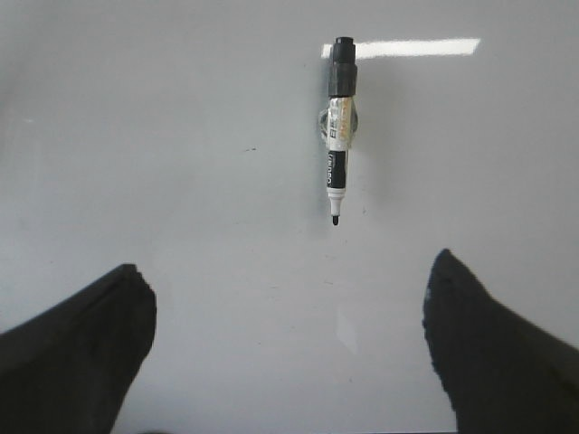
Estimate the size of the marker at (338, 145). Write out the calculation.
Physical span ≈ 13.4 cm
Edges: (333, 223), (347, 37)
Span in pixels = √((347 − 333)² + (223 − 37)²) = 187 px
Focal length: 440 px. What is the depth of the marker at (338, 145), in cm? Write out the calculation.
Depth = focal length × physical span ÷ span in pixels = 440 × 13.4 ÷ 187 = 31.5 cm
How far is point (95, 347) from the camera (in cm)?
8.7
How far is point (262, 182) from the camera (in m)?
0.36
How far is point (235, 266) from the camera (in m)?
0.38
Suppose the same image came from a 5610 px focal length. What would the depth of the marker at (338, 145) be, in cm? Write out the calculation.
Depth = focal length × physical span ÷ span in pixels = 5610 × 13.4 ÷ 187 = 402.0 cm
